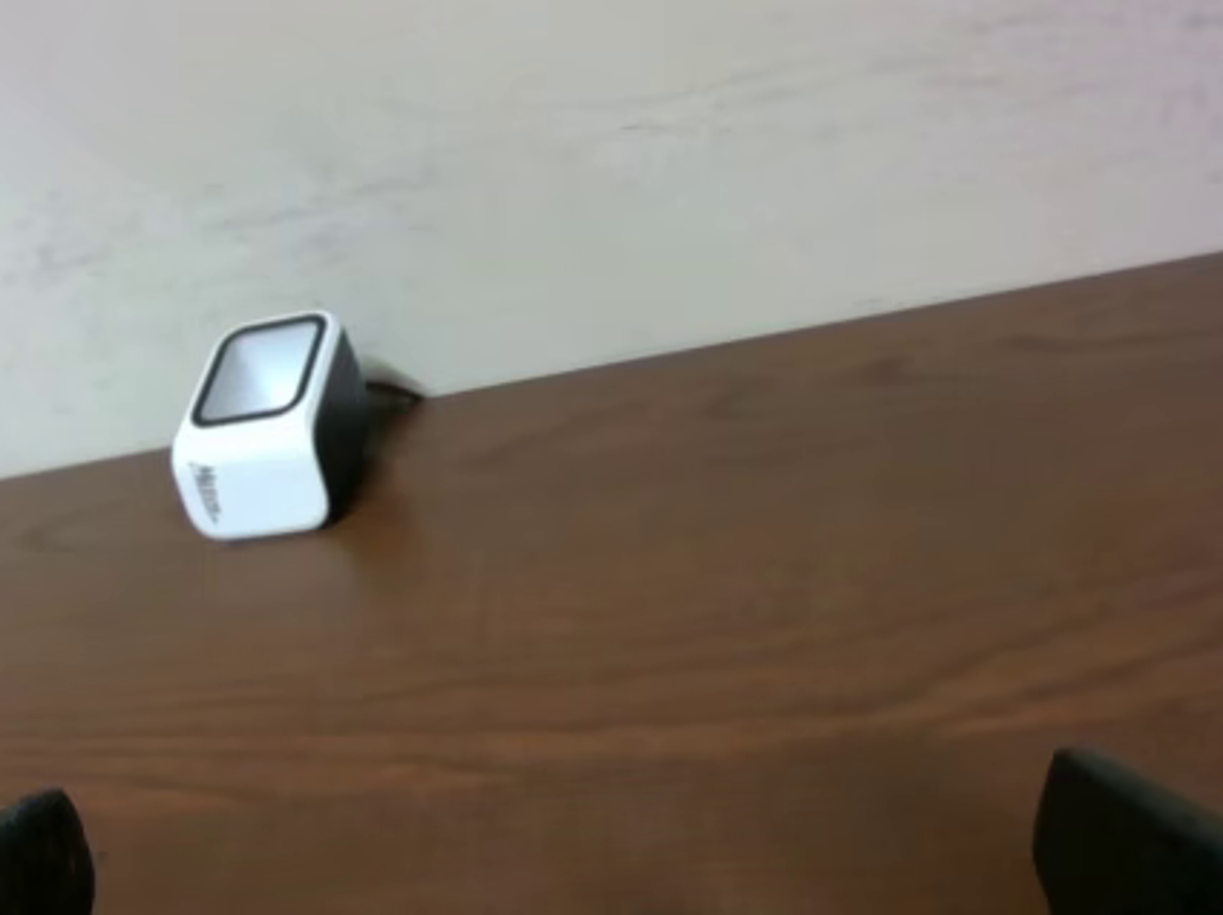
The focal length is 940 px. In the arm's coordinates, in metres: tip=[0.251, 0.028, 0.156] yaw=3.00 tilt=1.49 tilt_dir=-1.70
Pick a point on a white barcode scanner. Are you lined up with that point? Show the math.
White barcode scanner: at (269, 456)
Where the gripper would land, going straight down: below the image
Gap right in the image ≈ -0.173 m
Gap up in the image ≈ 0.379 m
Image right, in the arm's axes = (cos(yaw), sin(yaw)) = (cos(3.00), sin(3.00)) = (-0.990, 0.141)
Image up, in the arm's axes = (-sin(yaw), cos(yaw)) = (-0.141, -0.990)
Move = gap right × image right + gap up × image up = -0.173 × (-0.990, 0.141) + 0.379 × (-0.141, -0.990) = (0.118, -0.400) m
New position = tip + move = (0.251, 0.028) + (0.118, -0.400) = (0.369, -0.372) m
Distance to move = √(0.118² + (-0.400)²) = 0.417 m
Lined up (within 0.02 m)? 0.417 ≥ 0.02, so no
